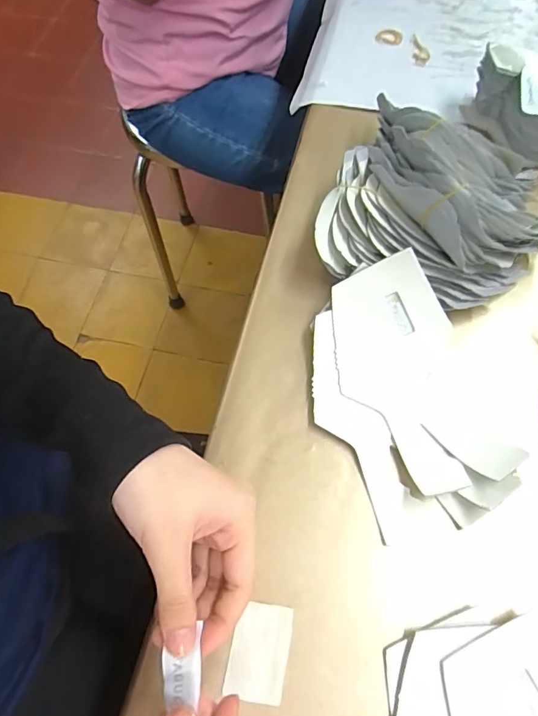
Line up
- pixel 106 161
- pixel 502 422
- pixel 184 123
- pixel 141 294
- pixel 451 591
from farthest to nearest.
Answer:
pixel 106 161
pixel 141 294
pixel 184 123
pixel 502 422
pixel 451 591

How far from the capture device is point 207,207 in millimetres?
1546

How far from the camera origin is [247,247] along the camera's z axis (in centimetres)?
124.7

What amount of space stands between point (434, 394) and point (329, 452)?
91 millimetres

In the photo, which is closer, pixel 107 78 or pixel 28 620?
pixel 28 620

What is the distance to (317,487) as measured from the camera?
0.35 meters

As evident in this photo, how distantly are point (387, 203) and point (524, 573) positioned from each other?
0.962 feet

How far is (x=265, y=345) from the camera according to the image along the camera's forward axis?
1.324 ft

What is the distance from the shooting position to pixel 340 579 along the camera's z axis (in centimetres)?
32.3

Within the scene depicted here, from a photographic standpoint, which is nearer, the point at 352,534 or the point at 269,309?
the point at 352,534

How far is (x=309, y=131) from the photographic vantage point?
1.609 ft

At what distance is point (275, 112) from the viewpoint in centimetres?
67.5

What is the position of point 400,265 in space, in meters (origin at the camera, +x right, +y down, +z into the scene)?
(0.100, -0.070, 0.364)

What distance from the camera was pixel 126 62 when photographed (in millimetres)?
666

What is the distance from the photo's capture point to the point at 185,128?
694 millimetres

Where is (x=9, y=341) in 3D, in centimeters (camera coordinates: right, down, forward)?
(-15.9, -1.0, 30.1)

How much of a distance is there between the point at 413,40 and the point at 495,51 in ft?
0.44

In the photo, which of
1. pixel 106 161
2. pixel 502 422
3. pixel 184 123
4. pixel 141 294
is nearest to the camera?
pixel 502 422

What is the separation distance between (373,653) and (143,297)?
1066mm

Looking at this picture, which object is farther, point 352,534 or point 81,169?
point 81,169

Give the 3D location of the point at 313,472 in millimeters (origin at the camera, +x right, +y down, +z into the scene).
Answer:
(34, 84, 354)

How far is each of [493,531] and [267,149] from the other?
566mm

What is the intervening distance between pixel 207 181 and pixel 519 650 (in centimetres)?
145.0
